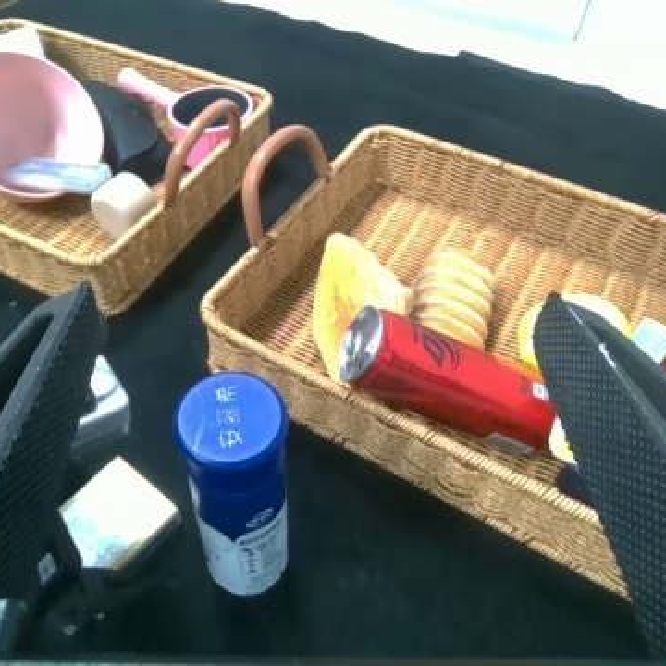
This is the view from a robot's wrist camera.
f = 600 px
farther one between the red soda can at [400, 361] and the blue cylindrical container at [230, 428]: The red soda can
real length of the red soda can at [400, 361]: 0.149 meters
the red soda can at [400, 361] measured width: 0.051 meters
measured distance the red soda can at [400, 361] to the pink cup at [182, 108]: 0.394 meters
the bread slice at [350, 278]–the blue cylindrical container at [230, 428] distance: 0.238 meters
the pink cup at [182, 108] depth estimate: 0.618 meters
